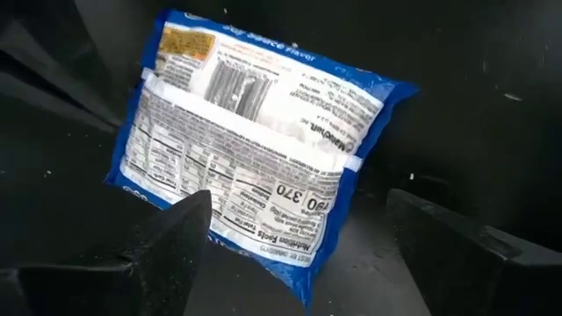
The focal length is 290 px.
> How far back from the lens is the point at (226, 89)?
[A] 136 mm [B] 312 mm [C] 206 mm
A
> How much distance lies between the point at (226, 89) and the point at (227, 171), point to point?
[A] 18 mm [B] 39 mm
B
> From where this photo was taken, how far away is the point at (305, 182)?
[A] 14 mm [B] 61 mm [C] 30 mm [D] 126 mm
D
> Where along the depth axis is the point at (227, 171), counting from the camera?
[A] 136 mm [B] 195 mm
A
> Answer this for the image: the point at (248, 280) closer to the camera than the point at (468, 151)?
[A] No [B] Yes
A
